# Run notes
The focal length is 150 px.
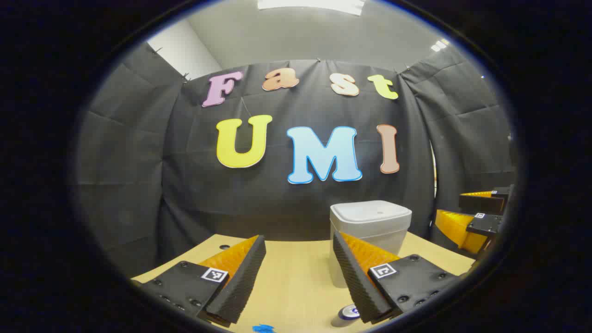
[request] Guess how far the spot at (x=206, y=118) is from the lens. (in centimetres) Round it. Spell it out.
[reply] Sixty-two centimetres
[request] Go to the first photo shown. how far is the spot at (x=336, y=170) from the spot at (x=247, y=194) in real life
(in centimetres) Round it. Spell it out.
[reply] Thirty-eight centimetres
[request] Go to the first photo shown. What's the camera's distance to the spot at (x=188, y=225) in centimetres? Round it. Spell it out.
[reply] Sixty centimetres
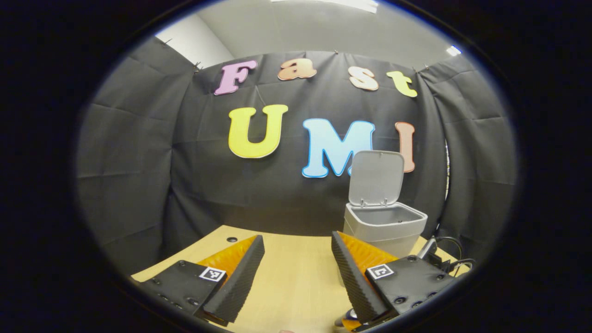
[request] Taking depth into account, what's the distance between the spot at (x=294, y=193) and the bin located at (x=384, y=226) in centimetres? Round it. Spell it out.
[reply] Fifty-four centimetres
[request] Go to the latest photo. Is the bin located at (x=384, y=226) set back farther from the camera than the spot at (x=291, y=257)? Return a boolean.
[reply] False
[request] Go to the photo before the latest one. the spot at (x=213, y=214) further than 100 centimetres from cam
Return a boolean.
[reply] False
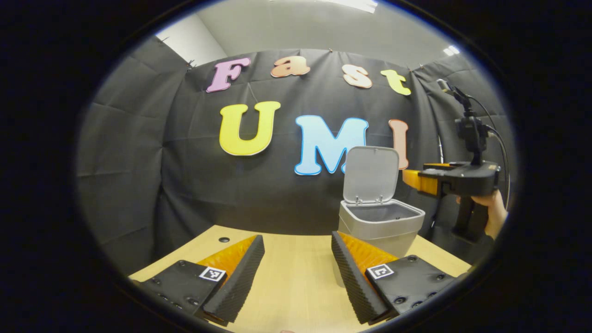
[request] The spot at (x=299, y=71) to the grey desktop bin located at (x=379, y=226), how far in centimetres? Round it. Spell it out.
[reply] Ninety-seven centimetres
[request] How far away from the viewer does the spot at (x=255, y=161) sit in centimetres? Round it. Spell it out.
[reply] Seventy-four centimetres
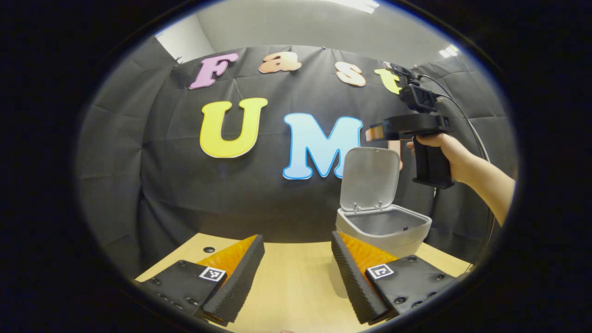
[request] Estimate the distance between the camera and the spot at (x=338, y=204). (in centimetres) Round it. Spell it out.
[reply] Seventy centimetres
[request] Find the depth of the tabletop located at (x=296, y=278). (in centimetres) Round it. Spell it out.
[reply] Thirty-nine centimetres
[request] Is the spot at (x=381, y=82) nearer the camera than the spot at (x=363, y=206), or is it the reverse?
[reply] The spot at (x=363, y=206)
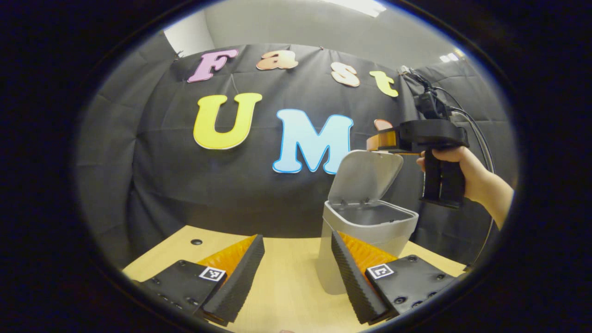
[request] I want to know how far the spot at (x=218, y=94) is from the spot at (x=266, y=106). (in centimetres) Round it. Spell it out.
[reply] Twenty-nine centimetres
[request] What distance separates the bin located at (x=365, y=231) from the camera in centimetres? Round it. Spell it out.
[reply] Twenty-four centimetres
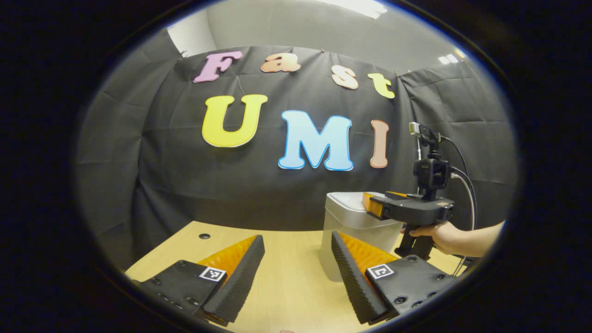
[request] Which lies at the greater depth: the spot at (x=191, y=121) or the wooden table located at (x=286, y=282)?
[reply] The spot at (x=191, y=121)
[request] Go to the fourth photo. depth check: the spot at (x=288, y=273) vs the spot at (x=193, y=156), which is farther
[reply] The spot at (x=193, y=156)
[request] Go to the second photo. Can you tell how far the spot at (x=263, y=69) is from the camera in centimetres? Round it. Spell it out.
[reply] Seventy-five centimetres
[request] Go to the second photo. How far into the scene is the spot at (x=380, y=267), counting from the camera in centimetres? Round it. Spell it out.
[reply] Six centimetres
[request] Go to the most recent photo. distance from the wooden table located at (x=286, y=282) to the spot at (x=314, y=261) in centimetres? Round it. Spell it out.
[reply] Seventeen centimetres
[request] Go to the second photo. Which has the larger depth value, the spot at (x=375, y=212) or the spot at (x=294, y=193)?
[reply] The spot at (x=294, y=193)
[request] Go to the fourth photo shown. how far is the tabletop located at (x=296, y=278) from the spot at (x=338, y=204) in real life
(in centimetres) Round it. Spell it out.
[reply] Forty-five centimetres
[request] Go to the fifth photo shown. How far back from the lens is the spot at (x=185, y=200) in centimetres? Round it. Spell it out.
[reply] Sixty centimetres
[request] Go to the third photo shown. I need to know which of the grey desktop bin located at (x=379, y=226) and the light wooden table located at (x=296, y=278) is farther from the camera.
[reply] The light wooden table
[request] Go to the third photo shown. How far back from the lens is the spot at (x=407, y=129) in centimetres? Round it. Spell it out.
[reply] Seventy-three centimetres
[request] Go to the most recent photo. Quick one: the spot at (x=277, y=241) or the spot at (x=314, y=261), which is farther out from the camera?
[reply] The spot at (x=277, y=241)
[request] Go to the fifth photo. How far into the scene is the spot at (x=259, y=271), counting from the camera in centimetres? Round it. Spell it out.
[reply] Thirty-nine centimetres
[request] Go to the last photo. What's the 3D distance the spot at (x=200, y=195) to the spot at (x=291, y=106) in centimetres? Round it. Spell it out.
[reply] Seventy-four centimetres
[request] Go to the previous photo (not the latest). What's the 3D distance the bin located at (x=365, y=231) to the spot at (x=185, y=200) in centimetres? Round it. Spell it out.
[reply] Seventy-nine centimetres
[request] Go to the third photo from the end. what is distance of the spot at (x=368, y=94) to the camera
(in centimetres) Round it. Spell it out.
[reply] Seventy centimetres
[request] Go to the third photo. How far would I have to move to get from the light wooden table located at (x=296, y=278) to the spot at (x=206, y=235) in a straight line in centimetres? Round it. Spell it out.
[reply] Fifty-four centimetres
